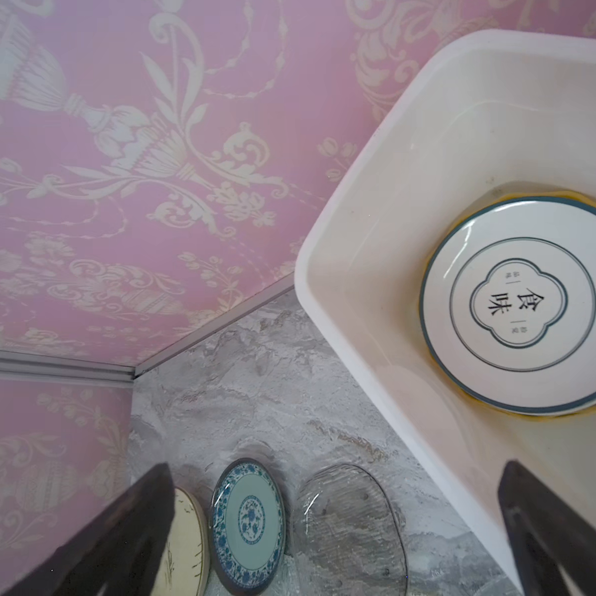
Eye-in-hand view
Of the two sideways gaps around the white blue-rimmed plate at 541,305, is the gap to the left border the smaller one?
no
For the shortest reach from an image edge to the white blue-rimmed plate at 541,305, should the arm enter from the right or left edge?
right
